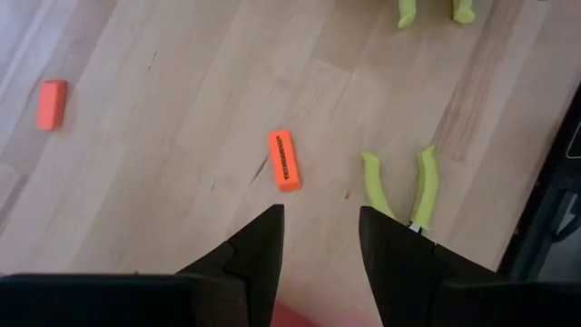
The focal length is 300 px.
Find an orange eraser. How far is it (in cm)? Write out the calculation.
Pixel: (283, 157)
Endpoints: (277, 130), (290, 190)
Apparent size = √((290 - 277)² + (190 - 130)²) = 61 px
True size ≈ 5.9 cm
Distance = focal length · true size / apparent size = 300 · 5.9 / 61 = 29.0 cm
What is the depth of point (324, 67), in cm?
29.5
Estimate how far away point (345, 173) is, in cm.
28.3
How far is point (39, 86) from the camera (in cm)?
33.9
